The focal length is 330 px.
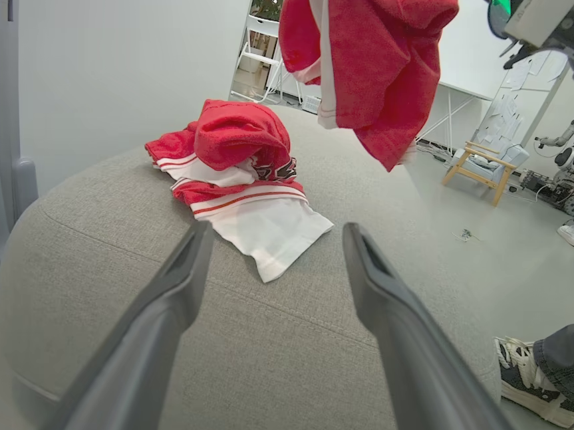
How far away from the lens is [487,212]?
2.187m

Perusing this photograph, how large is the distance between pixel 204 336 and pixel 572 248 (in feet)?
8.272

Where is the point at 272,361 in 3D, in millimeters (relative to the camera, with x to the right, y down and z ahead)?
(-13, 129, 284)

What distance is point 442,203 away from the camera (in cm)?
208.5

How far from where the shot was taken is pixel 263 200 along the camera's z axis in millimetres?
359

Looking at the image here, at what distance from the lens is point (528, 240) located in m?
1.925

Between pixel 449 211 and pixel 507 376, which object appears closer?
pixel 507 376

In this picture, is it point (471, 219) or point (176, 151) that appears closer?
point (176, 151)

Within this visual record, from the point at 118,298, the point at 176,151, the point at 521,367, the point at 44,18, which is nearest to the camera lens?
the point at 118,298

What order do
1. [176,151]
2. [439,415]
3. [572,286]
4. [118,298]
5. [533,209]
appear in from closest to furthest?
[439,415], [118,298], [176,151], [572,286], [533,209]

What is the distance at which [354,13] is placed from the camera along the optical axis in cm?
21.3

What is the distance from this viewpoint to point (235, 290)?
0.967 feet

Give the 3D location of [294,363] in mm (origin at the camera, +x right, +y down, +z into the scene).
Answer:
(7, 130, 285)

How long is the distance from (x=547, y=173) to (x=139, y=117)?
127.11 inches

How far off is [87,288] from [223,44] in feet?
3.708

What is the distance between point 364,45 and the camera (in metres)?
0.222

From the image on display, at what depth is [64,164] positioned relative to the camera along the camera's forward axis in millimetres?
648

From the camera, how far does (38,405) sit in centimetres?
42.8

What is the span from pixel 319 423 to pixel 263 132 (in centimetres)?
28.4

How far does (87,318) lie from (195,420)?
0.476 feet

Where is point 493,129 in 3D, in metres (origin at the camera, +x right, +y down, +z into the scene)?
(2.016, -0.832, 3.238)

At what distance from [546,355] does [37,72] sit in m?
1.126

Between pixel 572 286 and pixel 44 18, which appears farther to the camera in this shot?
pixel 572 286
